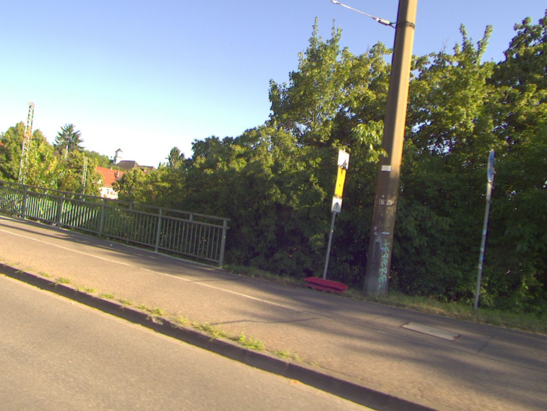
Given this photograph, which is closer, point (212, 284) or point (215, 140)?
point (212, 284)

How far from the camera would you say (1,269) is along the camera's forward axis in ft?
23.2

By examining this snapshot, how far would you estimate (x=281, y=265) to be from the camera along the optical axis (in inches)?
393

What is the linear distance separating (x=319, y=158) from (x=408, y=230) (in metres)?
2.55

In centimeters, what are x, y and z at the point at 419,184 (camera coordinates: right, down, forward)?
(356, -49, 1032)

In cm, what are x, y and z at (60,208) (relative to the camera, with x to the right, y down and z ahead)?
(-832, 13, 1615)

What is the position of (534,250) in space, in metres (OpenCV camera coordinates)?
(5.71, 0.94, 9.27)

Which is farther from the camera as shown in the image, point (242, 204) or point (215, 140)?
point (215, 140)

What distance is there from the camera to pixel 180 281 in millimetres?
7805

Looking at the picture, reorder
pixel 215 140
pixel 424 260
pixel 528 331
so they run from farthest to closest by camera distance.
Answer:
1. pixel 215 140
2. pixel 424 260
3. pixel 528 331

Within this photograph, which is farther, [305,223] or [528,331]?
[305,223]

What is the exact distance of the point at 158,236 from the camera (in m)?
11.5

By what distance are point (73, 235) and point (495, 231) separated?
11.7 m

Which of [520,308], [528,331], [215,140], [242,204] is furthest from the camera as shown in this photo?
[215,140]

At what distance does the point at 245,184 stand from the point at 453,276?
5.23 metres

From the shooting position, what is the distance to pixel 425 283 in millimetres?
9714

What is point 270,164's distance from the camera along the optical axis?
1004cm

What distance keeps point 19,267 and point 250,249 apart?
5652mm

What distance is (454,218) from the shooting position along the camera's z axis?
32.9ft

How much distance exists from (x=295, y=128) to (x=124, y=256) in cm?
635

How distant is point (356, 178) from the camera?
391 inches

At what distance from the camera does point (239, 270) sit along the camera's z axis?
9964mm

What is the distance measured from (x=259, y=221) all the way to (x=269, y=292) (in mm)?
2923
